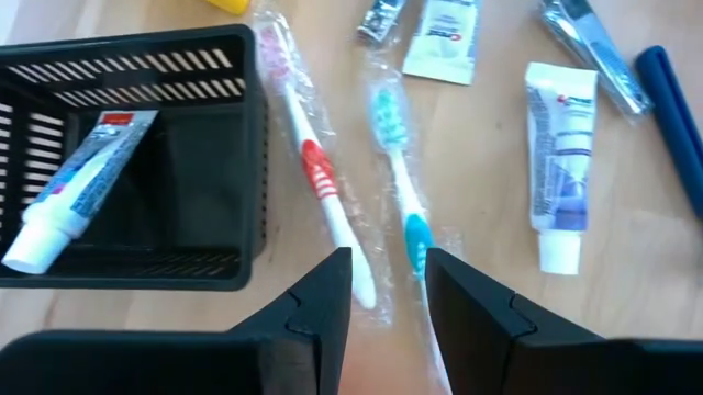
Q1. How long is the small white toothpaste tube @ (x=57, y=217) at its longest point (centimetres)?
A1. approximately 10.2 cm

Q2. From where the camera stands, is the small white toothpaste tube @ (x=57, y=217) or the black basket @ (x=174, y=237) closer?
A2. the small white toothpaste tube

Q3. Ignore everything else; how wide is the small white toothpaste tube @ (x=57, y=217) (centimetres)?
A3. approximately 2.5 cm

